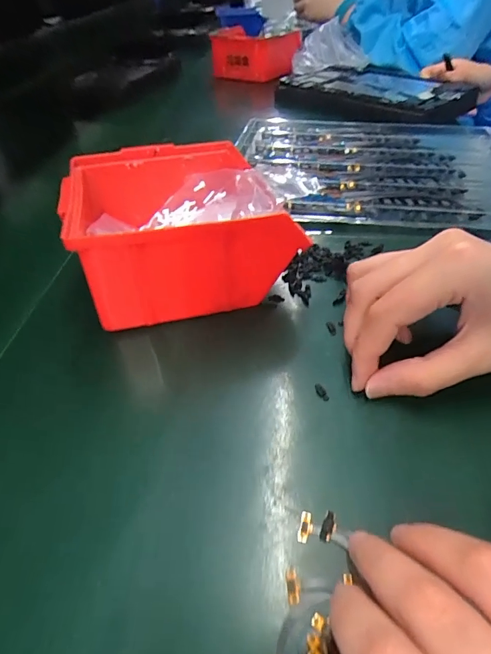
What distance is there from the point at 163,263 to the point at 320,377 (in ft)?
0.339

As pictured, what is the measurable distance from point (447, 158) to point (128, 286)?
34.5 centimetres

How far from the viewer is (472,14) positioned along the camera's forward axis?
0.732 m

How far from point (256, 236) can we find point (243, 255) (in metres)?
0.014

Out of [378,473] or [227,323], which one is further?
[227,323]

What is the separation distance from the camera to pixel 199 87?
2.453 ft

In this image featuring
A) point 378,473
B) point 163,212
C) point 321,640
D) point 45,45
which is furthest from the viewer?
point 45,45

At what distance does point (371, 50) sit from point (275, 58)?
189mm

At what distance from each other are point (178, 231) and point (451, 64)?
2.019ft

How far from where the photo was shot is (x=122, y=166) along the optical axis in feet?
0.954

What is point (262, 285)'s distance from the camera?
0.250m

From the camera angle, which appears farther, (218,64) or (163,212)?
(218,64)

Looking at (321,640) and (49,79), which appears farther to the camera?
(49,79)

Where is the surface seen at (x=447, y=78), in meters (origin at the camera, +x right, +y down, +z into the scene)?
(0.289, -0.355, 0.589)

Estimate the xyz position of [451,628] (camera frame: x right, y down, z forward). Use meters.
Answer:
(0.048, 0.070, 0.096)

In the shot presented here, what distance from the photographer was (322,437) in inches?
7.60

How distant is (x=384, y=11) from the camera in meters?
0.815

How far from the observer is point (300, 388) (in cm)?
21.3

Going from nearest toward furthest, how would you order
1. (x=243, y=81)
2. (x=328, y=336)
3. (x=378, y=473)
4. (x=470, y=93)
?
1. (x=378, y=473)
2. (x=328, y=336)
3. (x=470, y=93)
4. (x=243, y=81)

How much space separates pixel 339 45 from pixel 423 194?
0.561m

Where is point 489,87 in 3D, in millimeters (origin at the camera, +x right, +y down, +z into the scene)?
(370, -364, 625)

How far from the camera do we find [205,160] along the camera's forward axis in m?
0.306

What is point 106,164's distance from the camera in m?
0.288
